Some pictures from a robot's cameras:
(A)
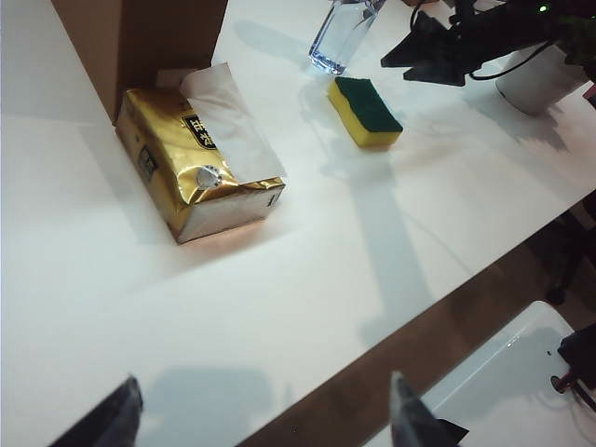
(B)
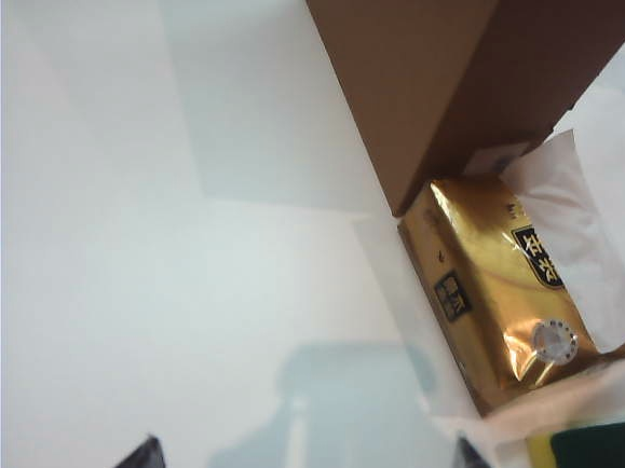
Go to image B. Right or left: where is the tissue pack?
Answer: right
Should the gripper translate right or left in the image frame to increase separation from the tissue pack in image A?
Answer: right
